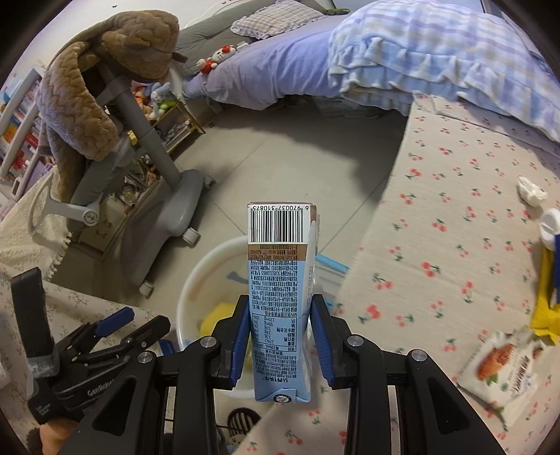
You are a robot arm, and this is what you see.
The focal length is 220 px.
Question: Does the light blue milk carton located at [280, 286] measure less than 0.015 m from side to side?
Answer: no

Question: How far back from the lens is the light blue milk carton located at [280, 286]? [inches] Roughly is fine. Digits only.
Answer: 4

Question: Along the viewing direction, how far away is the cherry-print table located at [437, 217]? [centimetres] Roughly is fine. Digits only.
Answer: 17

